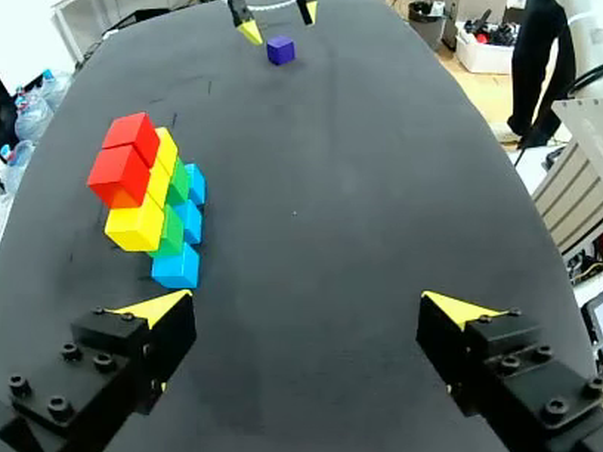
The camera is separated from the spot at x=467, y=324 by 0.076 m.
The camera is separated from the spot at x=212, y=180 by 0.309 m.
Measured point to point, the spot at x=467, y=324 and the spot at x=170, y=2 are 3.455 m apart.
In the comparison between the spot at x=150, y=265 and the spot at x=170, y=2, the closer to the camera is the spot at x=150, y=265.
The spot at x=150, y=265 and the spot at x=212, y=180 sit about 0.107 m from each other.
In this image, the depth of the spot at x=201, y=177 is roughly 0.294 m.
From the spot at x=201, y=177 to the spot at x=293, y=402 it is 0.219 m.
